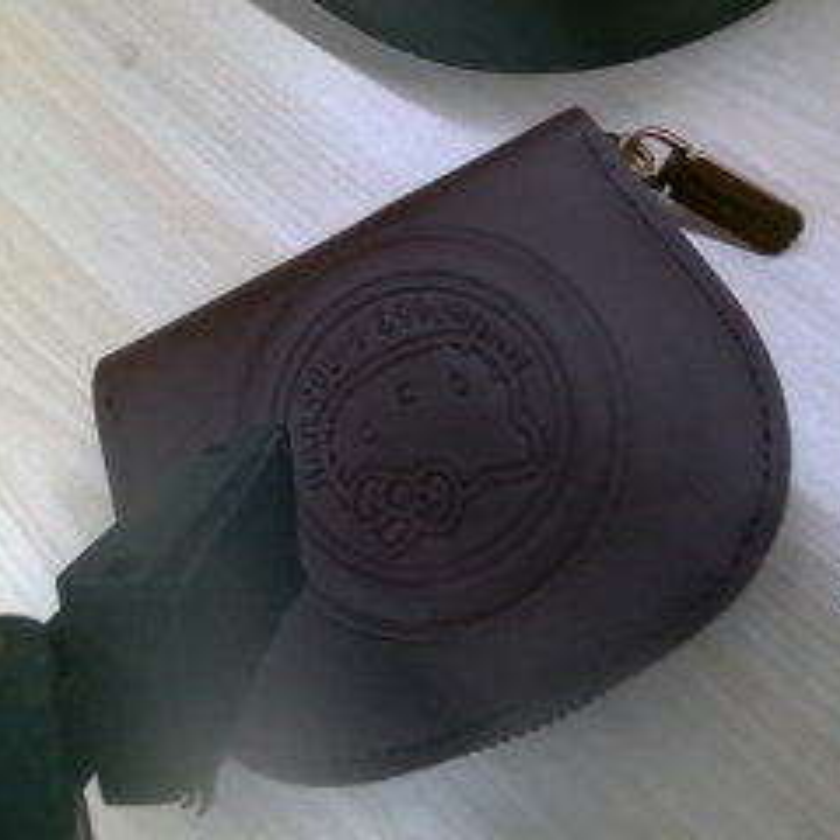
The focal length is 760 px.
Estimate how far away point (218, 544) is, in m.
0.07
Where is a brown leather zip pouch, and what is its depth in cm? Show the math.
Position in the image: (498, 355)
Opposite edges: (334, 239), (580, 702)
Span in pixels = √((580 − 334)² + (702 − 239)²) = 524 px
Real span ≈ 8.3 cm
Distance = focal length × real span ÷ span in pixels = 760 × 8.3 ÷ 524 = 12.0 cm
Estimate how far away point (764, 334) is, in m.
0.14
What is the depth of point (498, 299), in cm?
11.9
